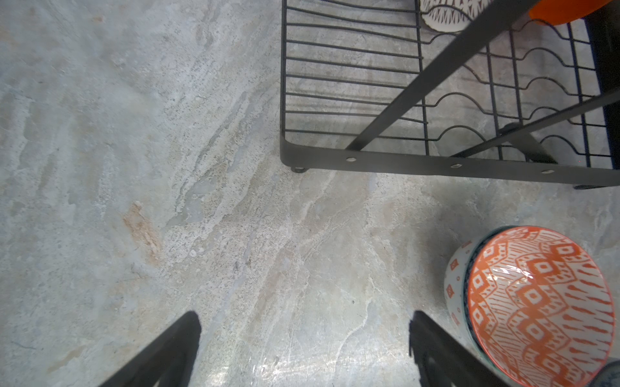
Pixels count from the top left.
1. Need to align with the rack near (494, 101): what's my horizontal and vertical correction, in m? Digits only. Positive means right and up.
(+0.24, +0.07)
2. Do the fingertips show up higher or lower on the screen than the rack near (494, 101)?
lower
